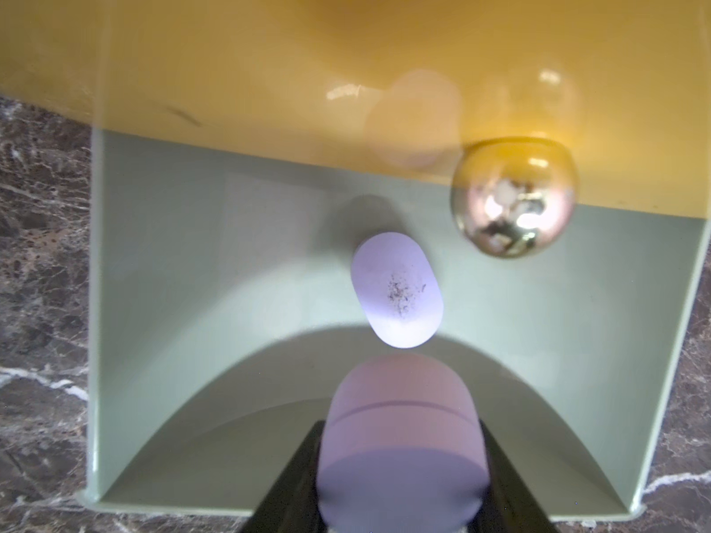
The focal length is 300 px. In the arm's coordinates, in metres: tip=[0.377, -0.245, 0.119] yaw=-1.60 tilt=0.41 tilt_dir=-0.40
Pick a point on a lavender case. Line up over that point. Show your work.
Lavender case: pixel (400, 438)
Where the gripper would land: (398, 434)
Offset right in the picture ≈ -0.003 m
Offset up in the picture ≈ 0.017 m
Picture right, in the arm's axes = (cos(yaw), sin(yaw)) = (cos(-1.60), sin(-1.60)) = (-0.029, -1.000)
Picture up, in the arm's axes = (-sin(yaw), cos(yaw)) = (1.000, -0.029)
Move = offset right × picture right + offset up × picture up = -0.003 × (-0.029, -1.000) + 0.017 × (1.000, -0.029) = (0.017, 0.003) m
Goal = tip + move = (0.377, -0.245) + (0.017, 0.003) = (0.394, -0.242) m
Length of the move = √(0.017² + 0.003²) = 0.017 m
Already lined up (within 0.02 m)? 0.017 < 0.02, so yes
